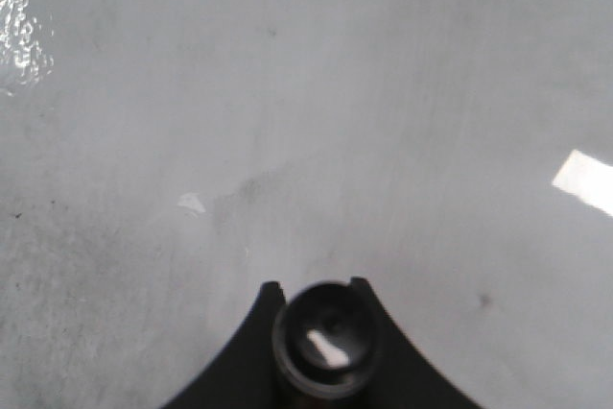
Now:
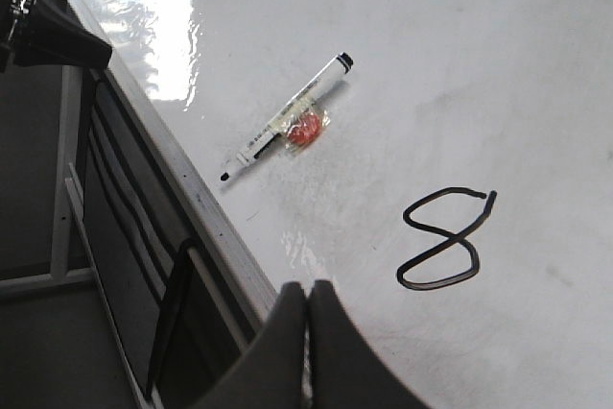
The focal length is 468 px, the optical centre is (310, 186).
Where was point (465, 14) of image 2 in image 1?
[281, 39]
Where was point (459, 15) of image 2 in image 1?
[272, 40]
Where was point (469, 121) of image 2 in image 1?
[294, 224]
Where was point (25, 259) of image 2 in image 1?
out of view
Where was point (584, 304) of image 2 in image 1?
out of view
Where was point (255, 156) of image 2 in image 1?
out of view
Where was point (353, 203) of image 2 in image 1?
[135, 368]
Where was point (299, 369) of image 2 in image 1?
on the gripper
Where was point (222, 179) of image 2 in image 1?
out of view
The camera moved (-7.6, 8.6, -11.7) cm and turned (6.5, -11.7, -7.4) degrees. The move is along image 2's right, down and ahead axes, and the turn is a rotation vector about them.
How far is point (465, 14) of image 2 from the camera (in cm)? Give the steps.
Same point in image 1: (281, 39)
Lens distortion: small
Without the rotation = (281, 39) rotated by (-6.5, 11.7, 7.4) degrees = (392, 98)
Shift in y = 98 - 14 = 84 px
Pixels from centre = 98 - 186 = -88 px
Depth = (focal length * move down - pixels from centre * move ahead) / shift = (468 * 8.6 - (-88) * (-11.7)) / 84 = (4024.8 - 1029.6) / 84 = 2995.2 / 84 = 35.7 cm
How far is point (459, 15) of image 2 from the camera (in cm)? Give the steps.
Same point in image 1: (272, 40)
Lens distortion: small
Without the rotation = (272, 40) rotated by (-6.5, 11.7, 7.4) degrees = (383, 98)
Shift in y = 98 - 15 = 83 px
Pixels from centre = 98 - 186 = -88 px
Depth = (focal length * move down - pixels from centre * move ahead) / shift = (468 * 8.6 - (-88) * (-11.7)) / 83 = (4024.8 - 1029.6) / 83 = 2995.2 / 83 = 36.1 cm
